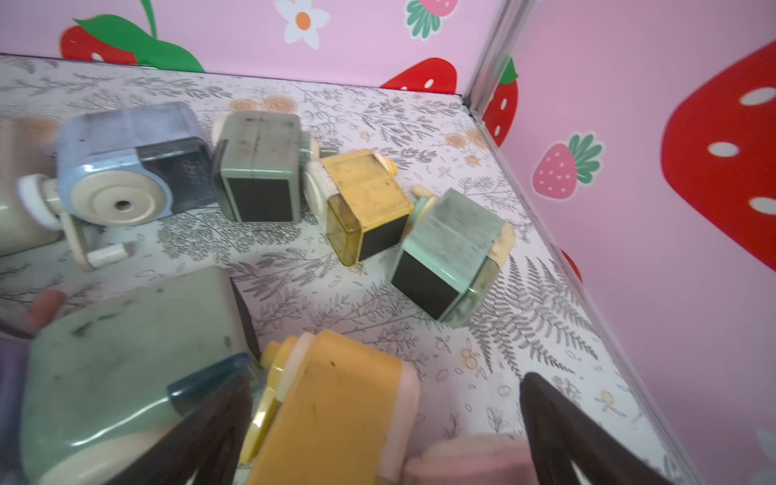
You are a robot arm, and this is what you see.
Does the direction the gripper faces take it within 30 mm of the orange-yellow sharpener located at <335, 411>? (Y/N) N
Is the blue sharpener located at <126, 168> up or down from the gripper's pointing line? up
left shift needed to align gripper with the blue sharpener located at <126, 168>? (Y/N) Y
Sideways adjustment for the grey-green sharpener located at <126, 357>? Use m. left by 0.110
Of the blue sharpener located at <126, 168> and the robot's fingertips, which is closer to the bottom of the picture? the robot's fingertips
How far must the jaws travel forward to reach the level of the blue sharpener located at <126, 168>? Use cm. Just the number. 11.2
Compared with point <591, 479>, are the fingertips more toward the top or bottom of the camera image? top
